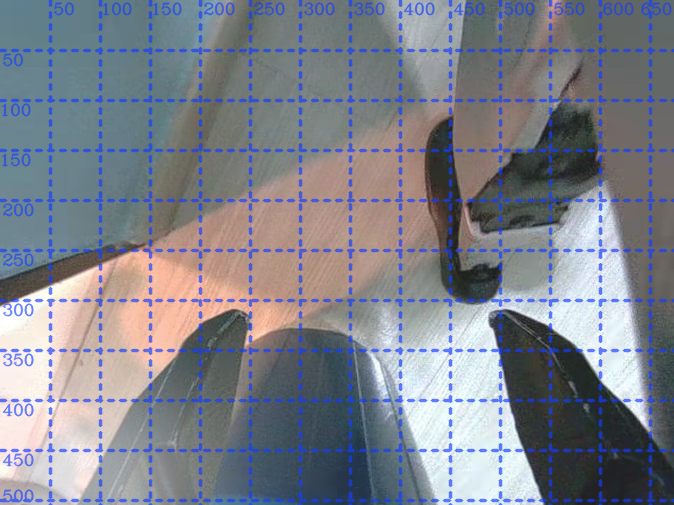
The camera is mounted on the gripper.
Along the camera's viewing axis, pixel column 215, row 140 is 21.4 inches out.
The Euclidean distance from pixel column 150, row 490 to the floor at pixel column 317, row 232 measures 19.8 inches.
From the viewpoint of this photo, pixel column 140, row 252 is 22.8 inches away.
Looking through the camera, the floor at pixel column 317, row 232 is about 22.4 inches away.
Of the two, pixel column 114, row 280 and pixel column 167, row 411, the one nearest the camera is pixel column 167, row 411.
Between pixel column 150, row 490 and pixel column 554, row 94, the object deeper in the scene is pixel column 554, row 94.
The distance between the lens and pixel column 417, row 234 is 22.5 inches.
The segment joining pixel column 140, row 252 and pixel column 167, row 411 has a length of 22.2 inches.
